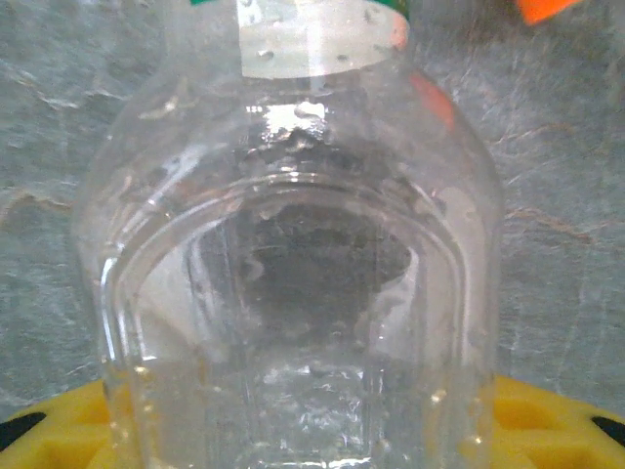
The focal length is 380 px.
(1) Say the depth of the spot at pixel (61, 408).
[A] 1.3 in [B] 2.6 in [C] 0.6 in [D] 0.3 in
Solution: B
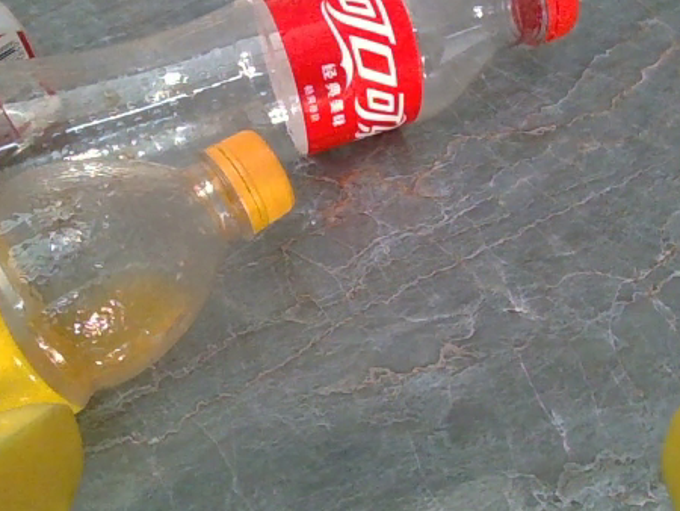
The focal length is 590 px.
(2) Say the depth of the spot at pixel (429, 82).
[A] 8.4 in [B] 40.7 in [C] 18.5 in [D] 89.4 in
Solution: A
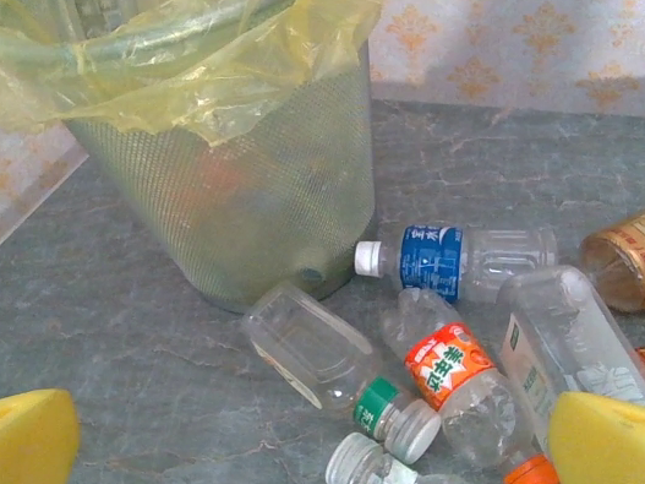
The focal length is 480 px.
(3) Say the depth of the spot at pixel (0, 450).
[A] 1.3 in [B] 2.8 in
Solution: B
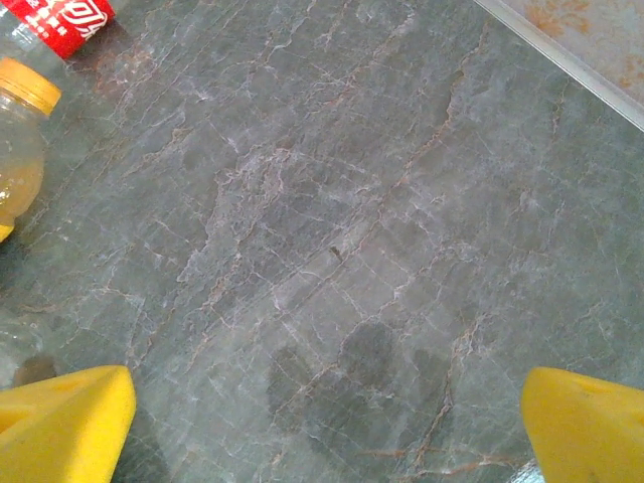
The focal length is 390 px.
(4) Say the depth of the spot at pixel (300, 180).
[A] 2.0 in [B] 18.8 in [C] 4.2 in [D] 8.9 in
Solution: D
